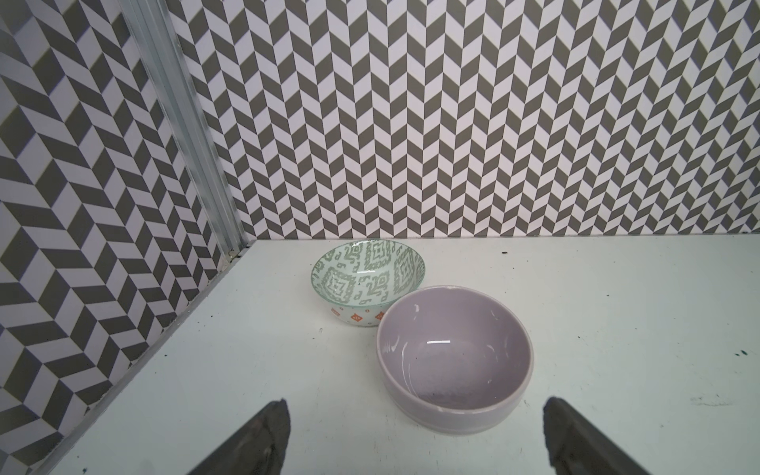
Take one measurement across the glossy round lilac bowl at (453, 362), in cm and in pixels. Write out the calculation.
Actual size ≈ 11.6 cm
Edge pixels: (419, 422), (484, 294)
Size in pixels = sqrt((484 - 419)^2 + (422 - 294)^2) = 144 px
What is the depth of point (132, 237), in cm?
30.7
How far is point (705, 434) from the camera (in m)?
0.199
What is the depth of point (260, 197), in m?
0.450
